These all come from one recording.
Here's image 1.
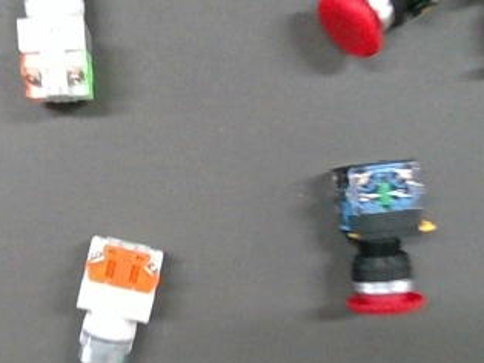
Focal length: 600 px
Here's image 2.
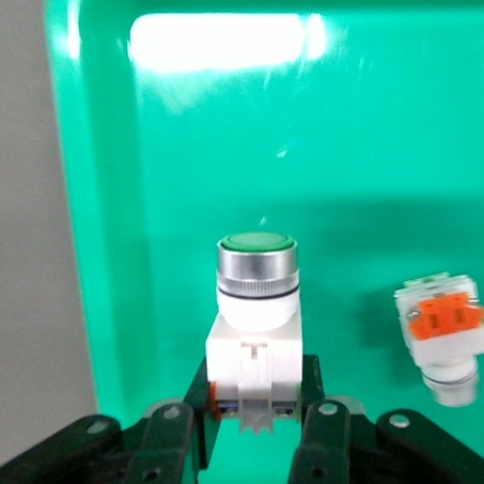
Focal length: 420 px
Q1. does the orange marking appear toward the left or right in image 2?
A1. Right.

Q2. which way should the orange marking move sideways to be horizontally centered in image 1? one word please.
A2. Right.

